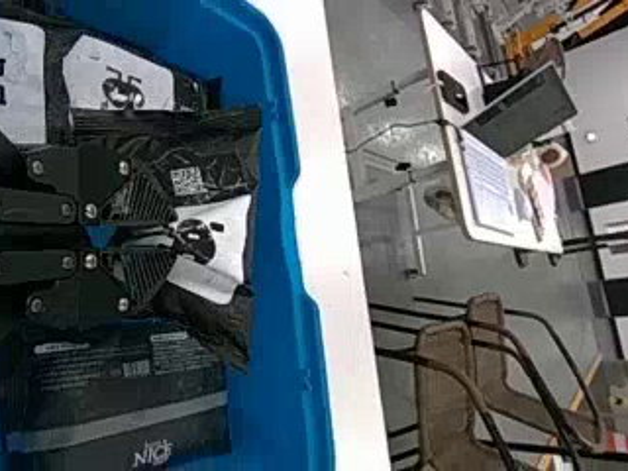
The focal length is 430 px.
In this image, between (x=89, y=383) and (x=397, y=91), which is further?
(x=397, y=91)

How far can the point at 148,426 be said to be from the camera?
21.7 centimetres

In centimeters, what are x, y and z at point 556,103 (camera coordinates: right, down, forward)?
(60.5, -33.1, 106.3)

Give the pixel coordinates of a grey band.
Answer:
[122,422]

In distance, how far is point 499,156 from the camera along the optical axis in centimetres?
126.5

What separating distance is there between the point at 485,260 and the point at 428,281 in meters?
1.09

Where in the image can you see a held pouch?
(214, 252)

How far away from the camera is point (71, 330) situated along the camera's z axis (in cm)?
20.2

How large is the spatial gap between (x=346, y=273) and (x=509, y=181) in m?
1.03

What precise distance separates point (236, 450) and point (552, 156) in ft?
6.21

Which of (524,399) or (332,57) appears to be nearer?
(524,399)

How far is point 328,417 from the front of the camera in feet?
0.86

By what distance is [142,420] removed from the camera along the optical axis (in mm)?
215

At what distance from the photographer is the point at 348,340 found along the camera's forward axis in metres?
0.43

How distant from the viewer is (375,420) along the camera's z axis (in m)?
0.44

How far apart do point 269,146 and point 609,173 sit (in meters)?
8.81

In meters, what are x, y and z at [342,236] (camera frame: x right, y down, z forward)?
(0.030, 0.001, 0.458)

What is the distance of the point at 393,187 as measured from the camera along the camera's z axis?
120.4 centimetres

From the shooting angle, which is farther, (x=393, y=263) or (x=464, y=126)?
(x=393, y=263)
